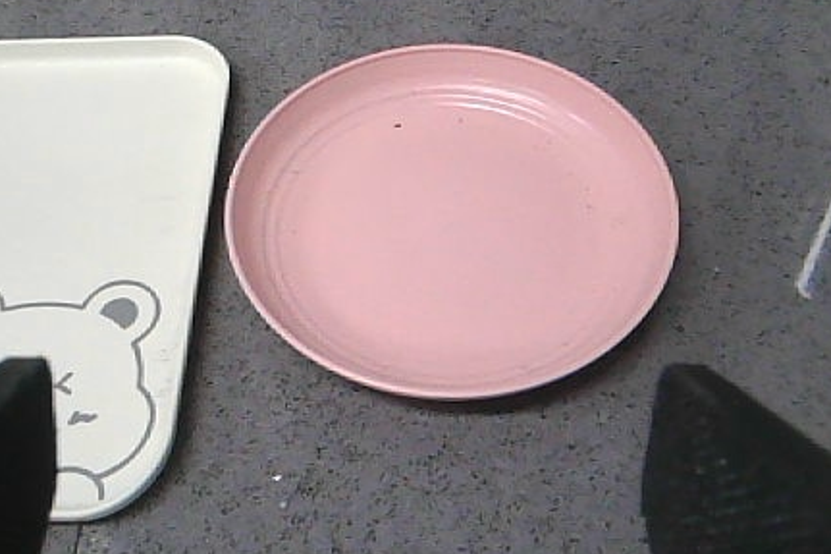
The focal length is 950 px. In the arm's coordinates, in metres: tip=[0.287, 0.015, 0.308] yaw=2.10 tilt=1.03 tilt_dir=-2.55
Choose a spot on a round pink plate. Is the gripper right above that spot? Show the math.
Round pink plate: pixel (452, 213)
Spot straight below the gripper: below the image
Error right in the image ≈ 0.025 m
Error up in the image ≈ 0.219 m
Image right, in the arm's axes = (cos(yaw), sin(yaw)) = (cos(2.10), sin(2.10)) = (-0.505, 0.863)
Image up, in the arm's axes = (-sin(yaw), cos(yaw)) = (-0.863, -0.505)
Move = error right × image right + error up × image up = 0.025 × (-0.505, 0.863) + 0.219 × (-0.863, -0.505) = (-0.202, -0.089) m
Target = tip + move = (0.287, 0.015) + (-0.202, -0.089) = (0.085, -0.074) m
Length of the move = √((-0.202)² + (-0.089)²) = 0.221 m
Lined up (within 0.02 m)? 0.221 ≥ 0.02, so no
